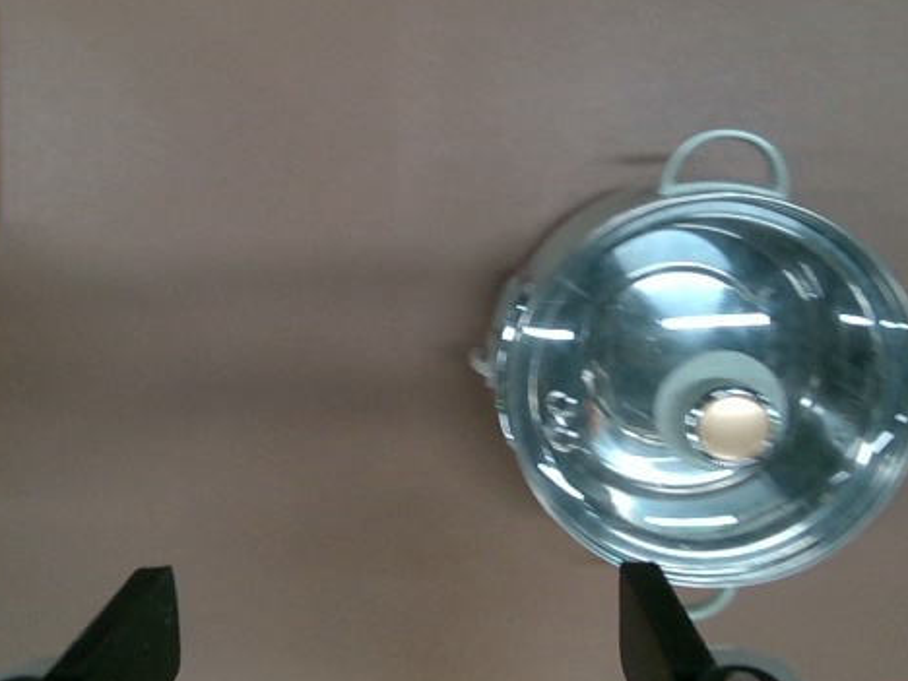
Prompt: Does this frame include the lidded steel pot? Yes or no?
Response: yes

